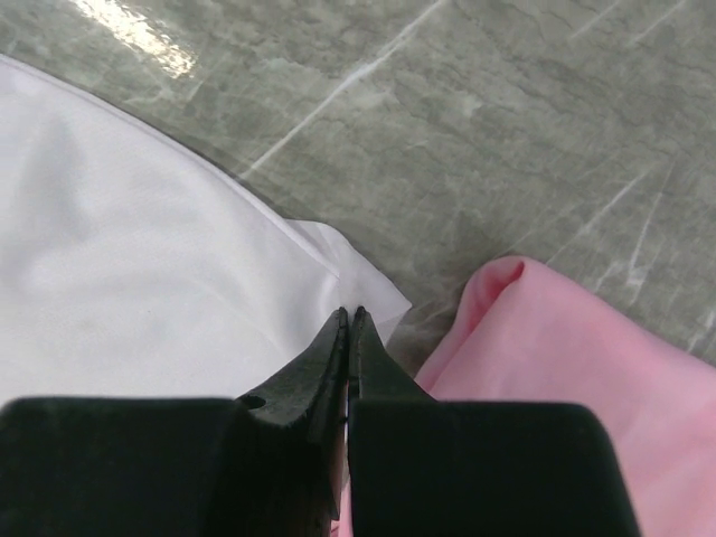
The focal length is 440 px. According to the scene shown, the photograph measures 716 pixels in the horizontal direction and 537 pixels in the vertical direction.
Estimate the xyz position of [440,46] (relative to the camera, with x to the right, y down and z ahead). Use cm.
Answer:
(2.7, -8.1, 16.1)

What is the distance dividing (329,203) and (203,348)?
78 mm

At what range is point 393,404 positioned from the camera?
0.111 ft

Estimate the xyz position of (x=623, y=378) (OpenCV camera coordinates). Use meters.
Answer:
(0.118, 0.052, 0.201)

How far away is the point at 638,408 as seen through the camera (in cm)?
21.0

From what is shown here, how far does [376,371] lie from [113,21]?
13.8 cm

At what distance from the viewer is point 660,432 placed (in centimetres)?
22.0

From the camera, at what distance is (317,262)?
0.171m

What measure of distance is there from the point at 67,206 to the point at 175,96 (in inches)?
2.13

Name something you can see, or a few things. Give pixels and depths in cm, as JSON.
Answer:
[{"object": "white fabric", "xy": [145, 257], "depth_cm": 16.3}]

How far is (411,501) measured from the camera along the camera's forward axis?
30 mm

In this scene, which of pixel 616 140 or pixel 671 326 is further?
pixel 671 326

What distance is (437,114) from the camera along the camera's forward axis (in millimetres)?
168

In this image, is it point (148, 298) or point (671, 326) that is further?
point (671, 326)

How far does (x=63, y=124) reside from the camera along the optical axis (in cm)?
14.5

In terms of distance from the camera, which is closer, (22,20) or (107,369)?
(22,20)

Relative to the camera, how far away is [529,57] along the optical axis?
0.168 m

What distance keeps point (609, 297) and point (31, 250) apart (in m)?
0.243
